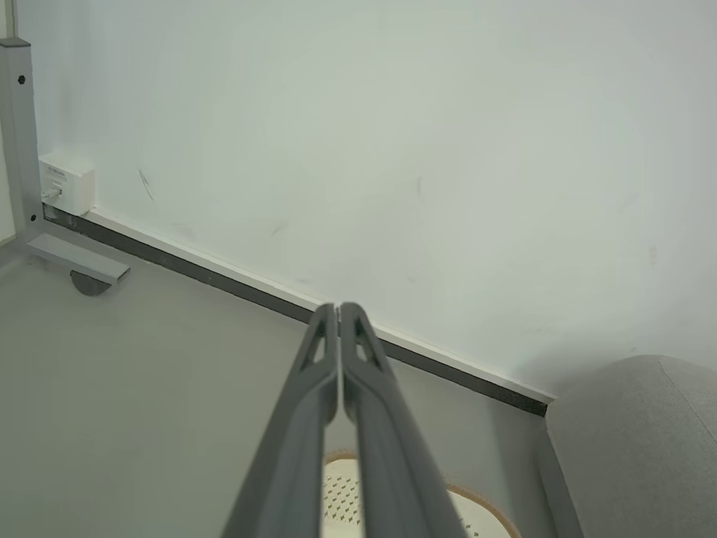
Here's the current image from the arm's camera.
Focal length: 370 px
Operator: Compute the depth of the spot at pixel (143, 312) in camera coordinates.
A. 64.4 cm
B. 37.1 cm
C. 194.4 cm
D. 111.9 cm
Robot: A. 64.4 cm
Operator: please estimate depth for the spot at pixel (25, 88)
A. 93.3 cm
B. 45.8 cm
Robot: B. 45.8 cm
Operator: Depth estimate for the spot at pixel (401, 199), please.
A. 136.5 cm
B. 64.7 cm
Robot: B. 64.7 cm
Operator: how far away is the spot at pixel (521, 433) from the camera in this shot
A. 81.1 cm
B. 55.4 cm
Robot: A. 81.1 cm
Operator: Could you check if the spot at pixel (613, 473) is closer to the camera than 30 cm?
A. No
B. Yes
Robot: A. No
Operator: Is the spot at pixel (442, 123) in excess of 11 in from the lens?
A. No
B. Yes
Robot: B. Yes
